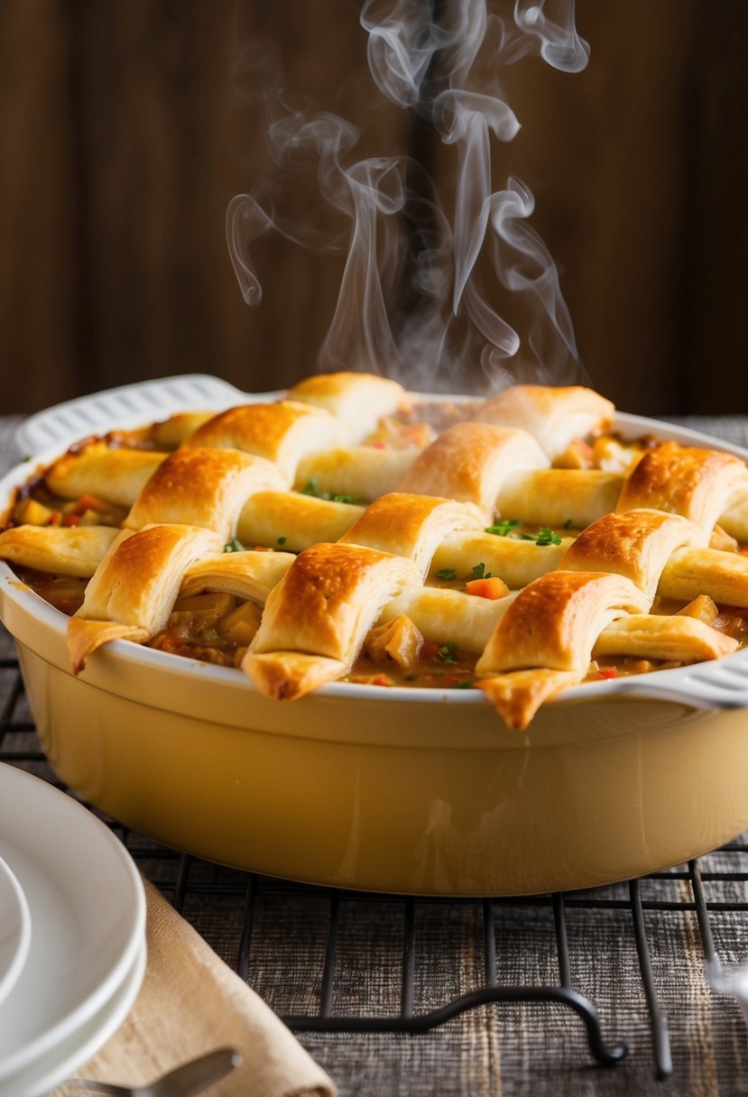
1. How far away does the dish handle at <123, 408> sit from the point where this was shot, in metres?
0.851 metres
